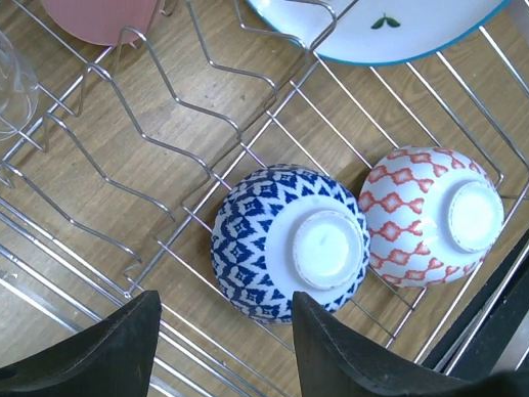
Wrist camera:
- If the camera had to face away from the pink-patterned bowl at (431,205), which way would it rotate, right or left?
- left
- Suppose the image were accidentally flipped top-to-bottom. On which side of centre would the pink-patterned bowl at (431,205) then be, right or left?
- right
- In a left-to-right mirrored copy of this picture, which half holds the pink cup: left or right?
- right
